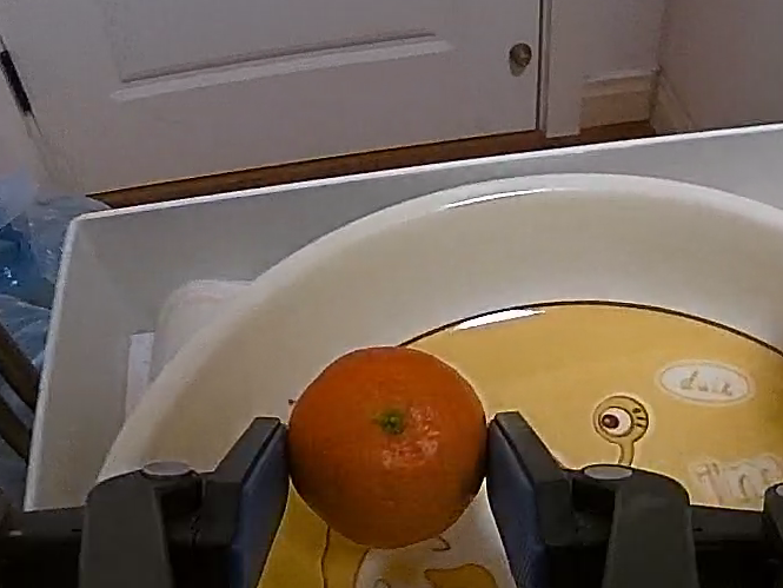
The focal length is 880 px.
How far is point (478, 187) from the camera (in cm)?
20.2
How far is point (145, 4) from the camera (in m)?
1.099
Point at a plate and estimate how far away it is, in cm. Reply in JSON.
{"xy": [705, 338], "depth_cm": 20.1}
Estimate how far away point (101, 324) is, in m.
0.191
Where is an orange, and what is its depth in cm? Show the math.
Location: (385, 429)
Edges: (387, 348), (387, 547)
Size in pixels = 547 - 348 = 199 px
Actual size ≈ 3.4 cm
Depth = focal length · actual size / size in pixels = 880 · 3.4 / 199 = 15.0 cm
